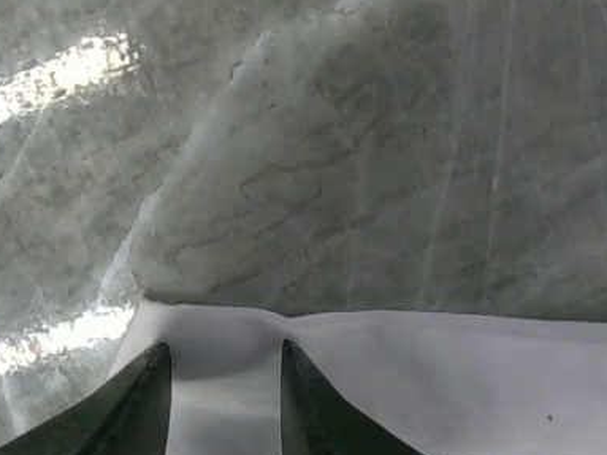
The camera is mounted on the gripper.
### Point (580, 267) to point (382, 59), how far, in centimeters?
Around 6.5 centimeters, point to point.

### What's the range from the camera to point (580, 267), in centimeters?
That's 14.5 centimeters.

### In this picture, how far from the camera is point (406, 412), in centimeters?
Looks like 15.1 centimeters.

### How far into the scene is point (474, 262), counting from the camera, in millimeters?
Point (474, 262) sits about 144 millimeters away.

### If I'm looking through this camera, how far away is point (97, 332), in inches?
5.7 inches, roughly.

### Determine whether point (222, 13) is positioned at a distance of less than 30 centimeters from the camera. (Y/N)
Y

